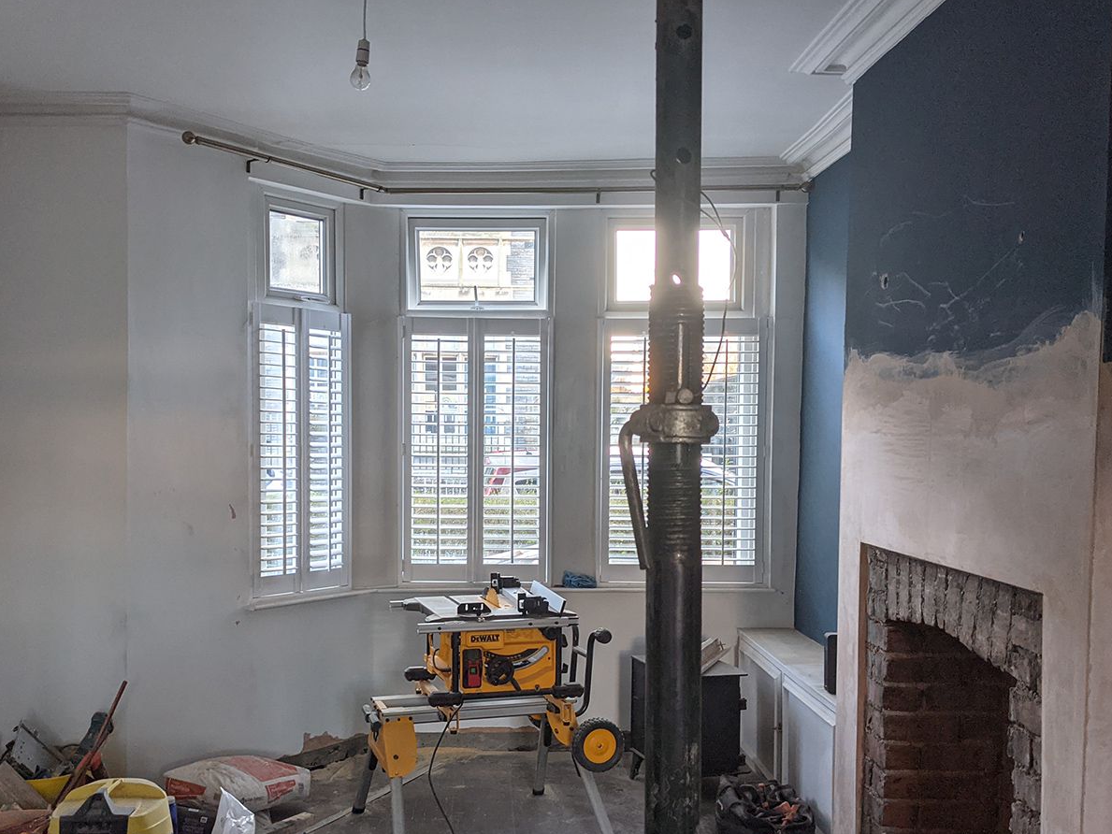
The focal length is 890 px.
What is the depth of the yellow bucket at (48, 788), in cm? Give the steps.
Opposite edges: (28, 782), (69, 776)
True span ~ 16.8 cm
Apparent span = sqrt((69 - 28)**2 + (782 - 776)**2) = 41 px
Depth = focal length * true span / apparent span = 890 * 16.8 / 41 = 364.7 cm
